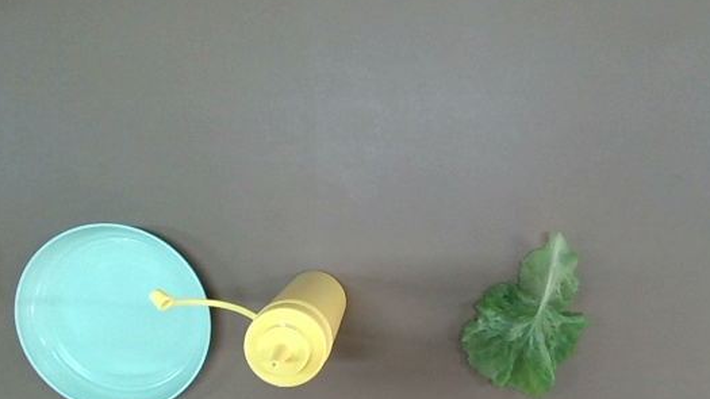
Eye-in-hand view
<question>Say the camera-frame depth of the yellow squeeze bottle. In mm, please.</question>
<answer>382</answer>
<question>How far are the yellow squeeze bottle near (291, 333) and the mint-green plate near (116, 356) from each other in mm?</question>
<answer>284</answer>
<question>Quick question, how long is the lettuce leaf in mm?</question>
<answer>159</answer>
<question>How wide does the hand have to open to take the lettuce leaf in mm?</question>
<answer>105</answer>
